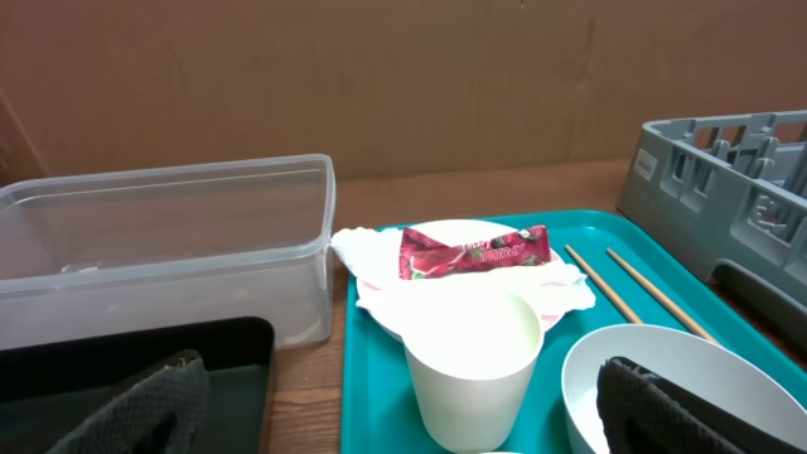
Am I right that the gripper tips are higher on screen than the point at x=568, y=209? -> no
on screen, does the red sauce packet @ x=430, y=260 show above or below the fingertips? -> above
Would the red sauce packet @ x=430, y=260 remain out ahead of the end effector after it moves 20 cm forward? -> yes
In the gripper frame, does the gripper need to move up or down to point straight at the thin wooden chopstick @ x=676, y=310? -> down
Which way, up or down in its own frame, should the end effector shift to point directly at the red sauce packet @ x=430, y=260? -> down
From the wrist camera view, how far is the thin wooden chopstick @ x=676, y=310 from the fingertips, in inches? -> around 12.9 in
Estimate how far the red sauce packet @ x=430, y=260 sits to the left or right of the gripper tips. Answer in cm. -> 2.4 cm to the right
